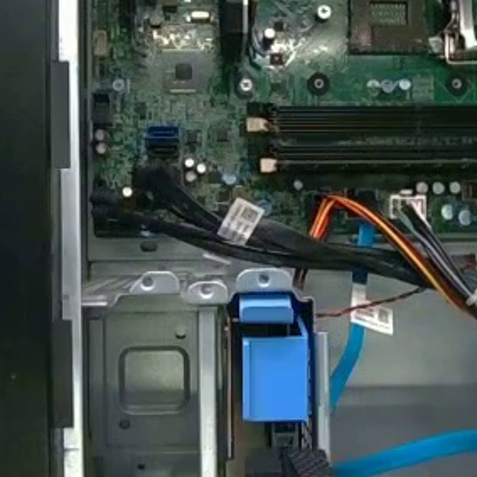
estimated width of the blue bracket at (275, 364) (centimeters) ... 2.1
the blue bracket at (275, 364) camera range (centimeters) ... 21.1
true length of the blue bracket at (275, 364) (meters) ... 0.039
